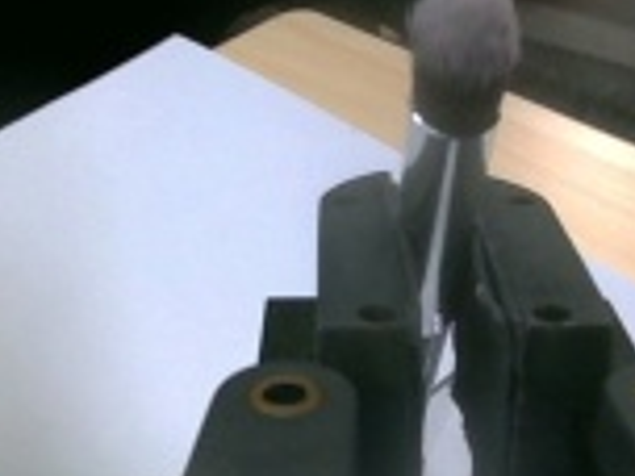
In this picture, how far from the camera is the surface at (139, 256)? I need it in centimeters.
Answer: Approximately 45.8 centimeters.
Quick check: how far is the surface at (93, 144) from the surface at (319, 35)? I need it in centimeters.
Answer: About 18.5 centimeters apart.
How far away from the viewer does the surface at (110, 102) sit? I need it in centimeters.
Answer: Estimated at 57.7 centimeters.
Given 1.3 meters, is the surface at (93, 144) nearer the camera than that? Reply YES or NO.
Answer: YES.
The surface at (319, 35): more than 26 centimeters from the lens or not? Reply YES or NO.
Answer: YES.
